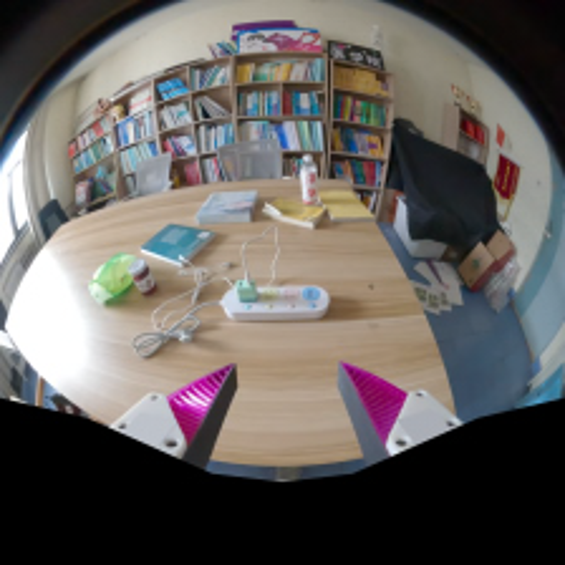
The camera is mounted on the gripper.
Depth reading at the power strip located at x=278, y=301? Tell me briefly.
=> Maybe 46.4 centimetres.
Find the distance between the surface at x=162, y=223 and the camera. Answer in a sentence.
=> The depth is 80.8 centimetres.
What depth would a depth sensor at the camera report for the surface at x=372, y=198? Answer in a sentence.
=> The surface at x=372, y=198 sits about 209.9 centimetres away.
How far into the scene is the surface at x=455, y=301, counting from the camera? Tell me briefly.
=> Around 139.5 centimetres.
